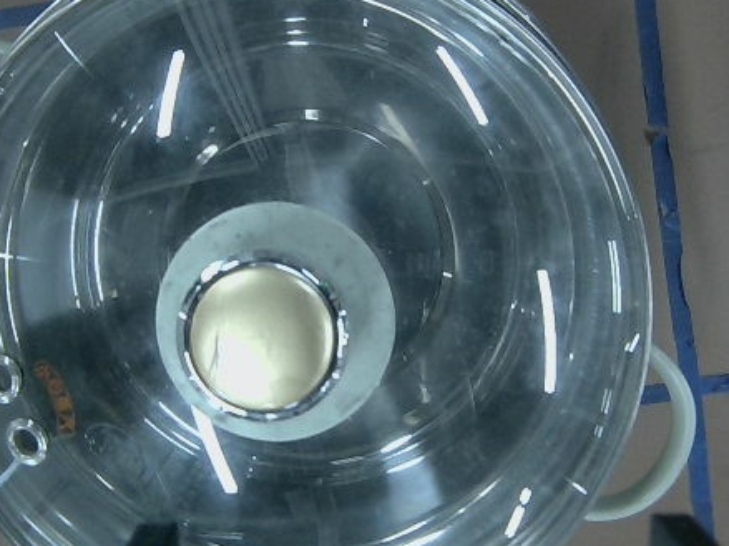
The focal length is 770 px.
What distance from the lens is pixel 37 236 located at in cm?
26.9

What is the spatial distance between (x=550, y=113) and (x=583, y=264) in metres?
0.05

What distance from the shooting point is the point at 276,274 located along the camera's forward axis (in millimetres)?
197

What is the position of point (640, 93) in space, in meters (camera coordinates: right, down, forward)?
(0.136, -0.089, 0.378)

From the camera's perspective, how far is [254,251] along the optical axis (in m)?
0.20

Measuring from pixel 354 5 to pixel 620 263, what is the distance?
0.403 feet

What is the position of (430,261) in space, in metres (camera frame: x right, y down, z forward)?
(0.025, -0.004, 0.287)

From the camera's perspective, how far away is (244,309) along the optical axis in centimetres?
19.7

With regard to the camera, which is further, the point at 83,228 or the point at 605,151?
the point at 83,228

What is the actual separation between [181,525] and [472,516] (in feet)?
0.34

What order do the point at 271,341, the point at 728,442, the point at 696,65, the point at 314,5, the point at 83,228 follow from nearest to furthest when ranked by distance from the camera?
the point at 271,341, the point at 314,5, the point at 83,228, the point at 696,65, the point at 728,442

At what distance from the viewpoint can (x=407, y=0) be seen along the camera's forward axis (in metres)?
0.24

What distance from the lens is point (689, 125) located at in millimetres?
380

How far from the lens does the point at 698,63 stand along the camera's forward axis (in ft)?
1.23

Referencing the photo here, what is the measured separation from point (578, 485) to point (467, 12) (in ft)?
0.53

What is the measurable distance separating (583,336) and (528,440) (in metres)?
0.04

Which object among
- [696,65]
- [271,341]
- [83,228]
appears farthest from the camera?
[696,65]

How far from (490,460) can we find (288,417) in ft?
0.33

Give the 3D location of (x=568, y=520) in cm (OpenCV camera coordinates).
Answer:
(6.9, 8.3, 26.1)

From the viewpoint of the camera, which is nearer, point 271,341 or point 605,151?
point 271,341

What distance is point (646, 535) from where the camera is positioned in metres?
0.41

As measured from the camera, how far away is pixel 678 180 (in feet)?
1.26

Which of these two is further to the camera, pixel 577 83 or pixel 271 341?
pixel 577 83
